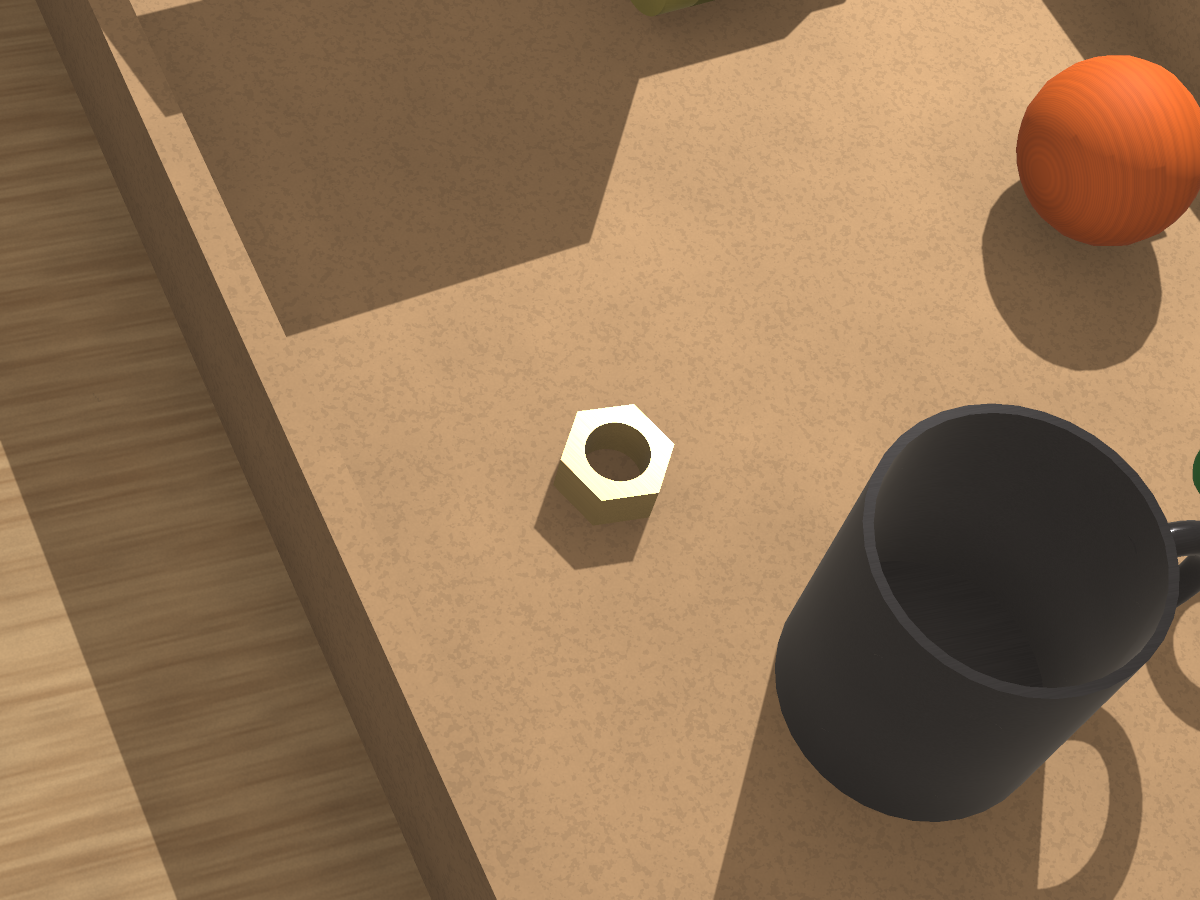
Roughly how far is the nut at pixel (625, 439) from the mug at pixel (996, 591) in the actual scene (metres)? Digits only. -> 0.126
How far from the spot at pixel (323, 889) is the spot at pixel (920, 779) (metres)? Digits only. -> 0.171
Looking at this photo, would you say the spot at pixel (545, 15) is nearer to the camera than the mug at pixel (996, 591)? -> no
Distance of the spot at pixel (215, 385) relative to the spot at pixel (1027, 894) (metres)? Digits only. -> 0.288
